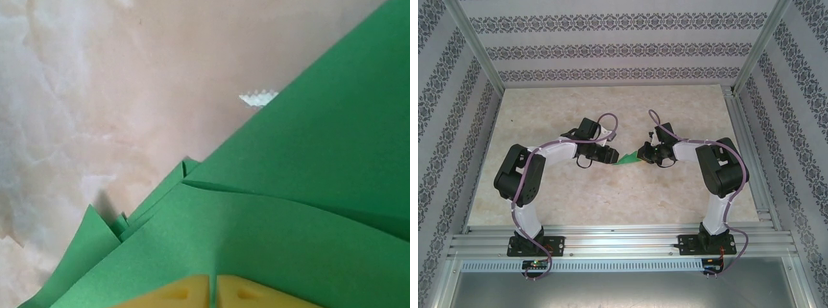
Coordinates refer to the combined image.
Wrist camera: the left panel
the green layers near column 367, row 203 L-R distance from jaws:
right 3 cm
